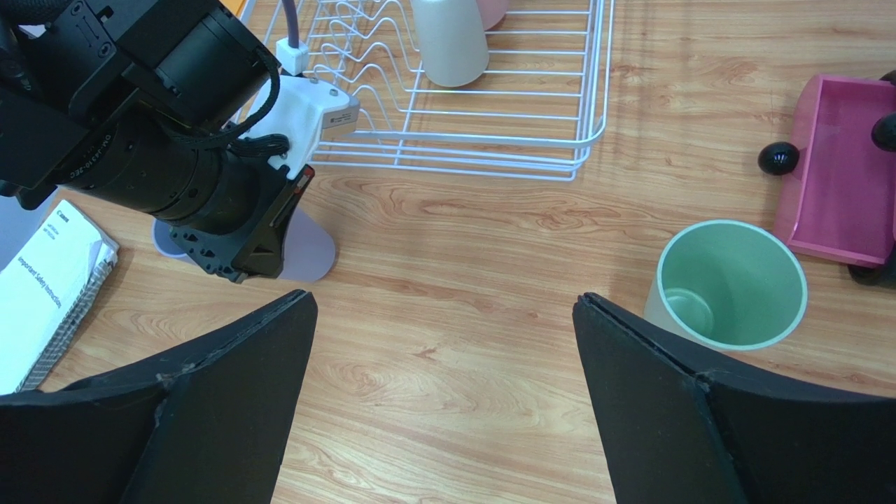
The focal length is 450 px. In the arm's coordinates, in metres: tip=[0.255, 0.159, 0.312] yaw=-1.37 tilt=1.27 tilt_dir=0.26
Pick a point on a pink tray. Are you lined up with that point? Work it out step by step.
Pink tray: pixel (838, 190)
Spot straight below the gripper: (512, 385)
Error right in the image ≈ 0.302 m
Error up in the image ≈ 0.158 m
Image right, in the arm's axes = (cos(yaw), sin(yaw)) = (cos(-1.37), sin(-1.37)) = (0.199, -0.980)
Image up, in the arm's axes = (-sin(yaw), cos(yaw)) = (0.980, 0.199)
Move = error right × image right + error up × image up = 0.302 × (0.199, -0.980) + 0.158 × (0.980, 0.199) = (0.215, -0.265) m
New position = tip + move = (0.255, 0.159) + (0.215, -0.265) = (0.470, -0.106) m
Distance to move = √(0.215² + (-0.265)²) = 0.341 m
Lined up (within 0.02 m)? 0.341 ≥ 0.02, so no
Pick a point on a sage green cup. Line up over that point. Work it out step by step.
Sage green cup: pixel (729, 291)
Spot straight below the gripper: (512, 385)
Error right in the image ≈ 0.185 m
Error up in the image ≈ 0.064 m
Image right, in the arm's axes = (cos(yaw), sin(yaw)) = (cos(-1.37), sin(-1.37)) = (0.199, -0.980)
Image up, in the arm's axes = (-sin(yaw), cos(yaw)) = (0.980, 0.199)
Move = error right × image right + error up × image up = 0.185 × (0.199, -0.980) + 0.064 × (0.980, 0.199) = (0.100, -0.169) m
New position = tip + move = (0.255, 0.159) + (0.100, -0.169) = (0.355, -0.010) m
Distance to move = √(0.100² + (-0.169)²) = 0.196 m
Lined up already (within 0.02 m)? 0.196 ≥ 0.02, so no
